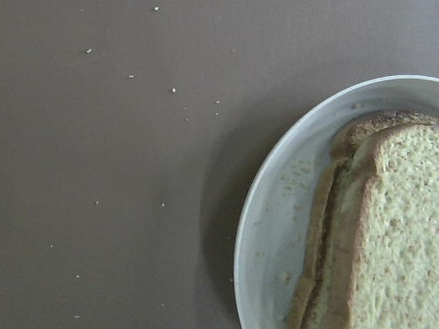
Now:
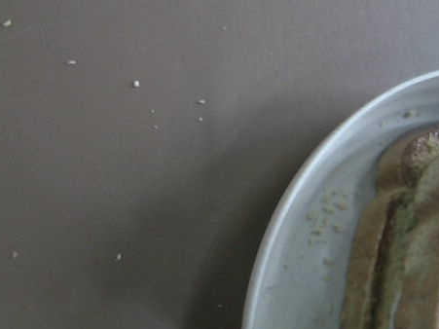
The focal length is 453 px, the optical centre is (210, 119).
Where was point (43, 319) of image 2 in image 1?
[115, 242]
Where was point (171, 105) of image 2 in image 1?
[197, 104]
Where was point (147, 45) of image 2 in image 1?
[181, 63]
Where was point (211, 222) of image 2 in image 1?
[223, 182]
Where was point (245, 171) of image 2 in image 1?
[246, 149]
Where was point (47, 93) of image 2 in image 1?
[115, 97]
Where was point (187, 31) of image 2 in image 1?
[208, 53]
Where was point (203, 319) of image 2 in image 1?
[217, 245]
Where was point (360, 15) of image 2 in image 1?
[331, 38]
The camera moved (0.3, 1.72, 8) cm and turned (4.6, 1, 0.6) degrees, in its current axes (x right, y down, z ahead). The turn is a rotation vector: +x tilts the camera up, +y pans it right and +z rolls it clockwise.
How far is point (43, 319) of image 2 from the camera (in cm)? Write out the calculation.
Match in image 1: (115, 242)
Lens distortion: small
Corrected for the turn = (115, 242) rotated by (-4.6, -1, -0.6) degrees = (106, 284)
Disparity in x = 106 - 43 = 63 px
Pixels from centre = 106 - 210 = -104 px
Depth = (focal length · move right - pixels from centre · move ahead) / disparity = (453 · 0.3 - (-104) · 8) / 63 = (135.9 - (-832)) / 63 = 967.9 / 63 = 15.4 cm
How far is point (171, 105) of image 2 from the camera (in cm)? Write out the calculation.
Match in image 1: (197, 104)
Lens distortion: small
Corrected for the turn = (197, 104) rotated by (-4.6, -1, -0.6) degrees = (189, 141)
Disparity in y = 141 - 105 = 36 px
Pixels from centre = 141 - 119 = 22 px
Depth = (focal length · move down - pixels from centre · move ahead) / disparity = (453 · 1.72 - 22 · 8) / 36 = (779.16 - 176) / 36 = 603.16 / 36 = 16.8 cm
